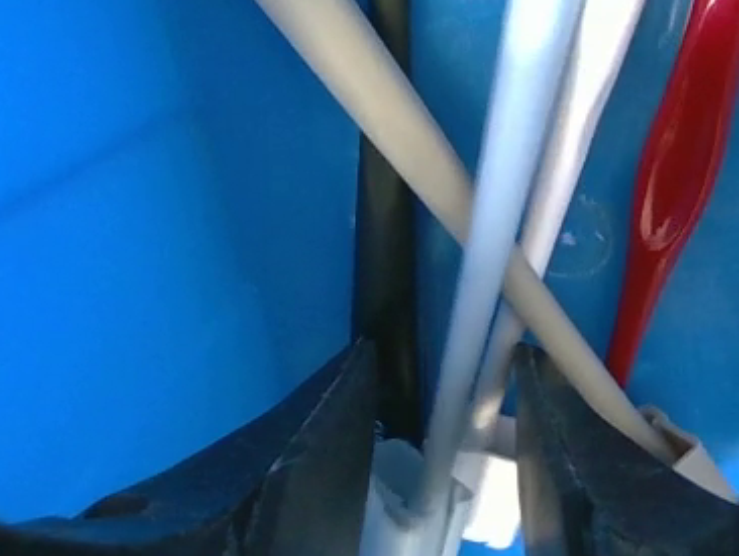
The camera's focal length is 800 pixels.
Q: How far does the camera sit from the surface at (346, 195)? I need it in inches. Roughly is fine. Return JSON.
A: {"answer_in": 6}
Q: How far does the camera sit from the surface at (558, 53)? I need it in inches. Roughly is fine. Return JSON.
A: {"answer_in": 4}
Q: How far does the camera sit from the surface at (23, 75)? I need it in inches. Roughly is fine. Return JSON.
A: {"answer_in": 4}
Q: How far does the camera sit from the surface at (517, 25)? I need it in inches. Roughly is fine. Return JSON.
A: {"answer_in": 4}
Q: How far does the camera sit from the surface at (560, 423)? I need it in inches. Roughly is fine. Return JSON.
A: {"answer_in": 4}
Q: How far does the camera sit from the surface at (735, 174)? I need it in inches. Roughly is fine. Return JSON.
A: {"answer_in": 5}
